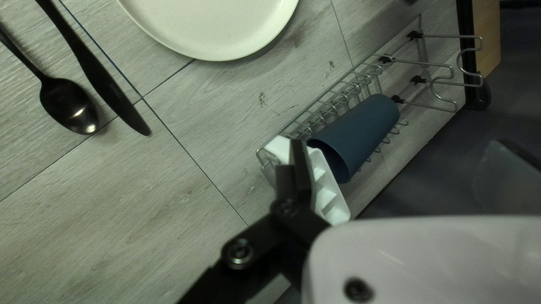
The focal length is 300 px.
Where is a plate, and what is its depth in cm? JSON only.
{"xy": [213, 29], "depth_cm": 37.7}
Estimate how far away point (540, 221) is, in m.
0.082
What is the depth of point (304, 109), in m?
0.495
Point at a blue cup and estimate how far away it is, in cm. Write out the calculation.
Position in the image: (348, 139)
Opposite edges: (343, 114), (373, 151)
Size in pixels = sqrt((373 - 343)^2 + (151 - 114)^2) = 48 px
True size: about 7.2 cm
Distance = focal length * true size / size in pixels = 300 * 7.2 / 48 = 45.0 cm
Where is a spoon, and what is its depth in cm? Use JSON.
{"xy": [66, 102], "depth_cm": 31.4}
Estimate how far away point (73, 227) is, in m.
0.366
